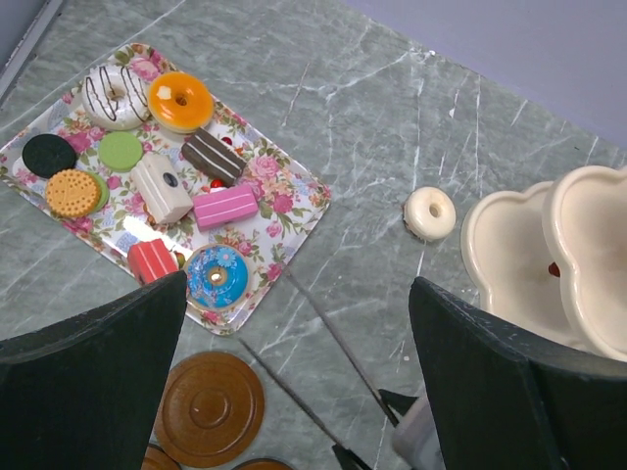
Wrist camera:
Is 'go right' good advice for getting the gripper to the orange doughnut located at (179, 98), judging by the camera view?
no

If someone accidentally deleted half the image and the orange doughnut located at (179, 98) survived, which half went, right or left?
right

